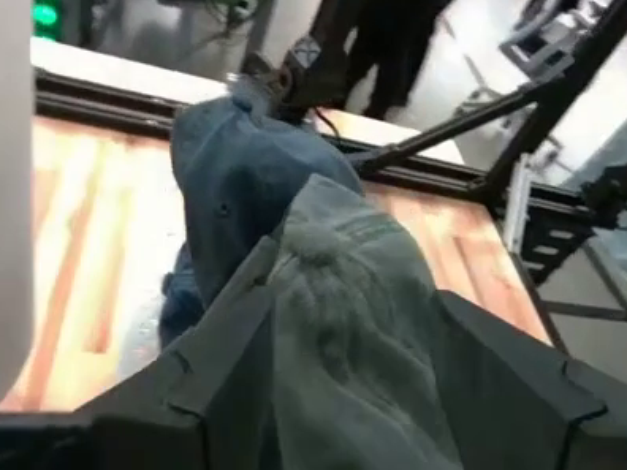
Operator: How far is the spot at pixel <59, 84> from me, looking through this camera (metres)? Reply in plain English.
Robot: It's roughly 0.68 m from the lens.
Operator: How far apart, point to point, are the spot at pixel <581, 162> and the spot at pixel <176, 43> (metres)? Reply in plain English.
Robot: Estimated: 2.35 m.
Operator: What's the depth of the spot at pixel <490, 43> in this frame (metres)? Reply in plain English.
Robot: 3.43 m or so.
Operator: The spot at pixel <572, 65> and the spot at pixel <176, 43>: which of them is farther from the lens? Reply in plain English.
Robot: The spot at pixel <176, 43> is further.
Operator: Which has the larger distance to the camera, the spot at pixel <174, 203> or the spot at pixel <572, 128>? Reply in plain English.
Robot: The spot at pixel <572, 128> is more distant.
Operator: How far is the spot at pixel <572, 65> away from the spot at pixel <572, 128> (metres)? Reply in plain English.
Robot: ~2.83 m
